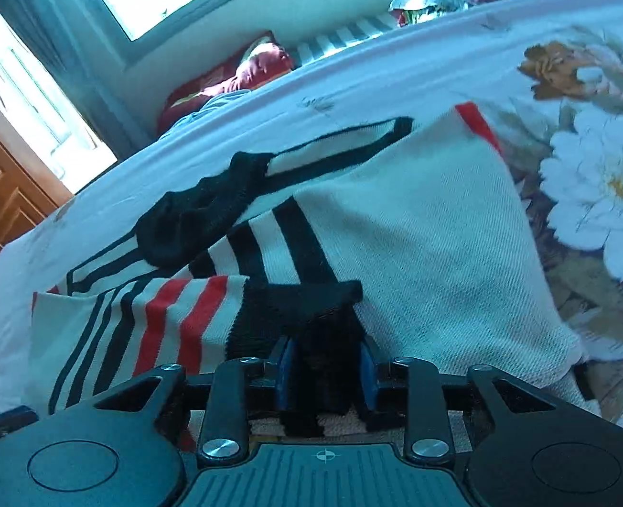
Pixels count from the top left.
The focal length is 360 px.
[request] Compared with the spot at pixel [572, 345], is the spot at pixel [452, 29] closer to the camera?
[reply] nope
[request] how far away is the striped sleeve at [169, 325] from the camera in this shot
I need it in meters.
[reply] about 0.214 m
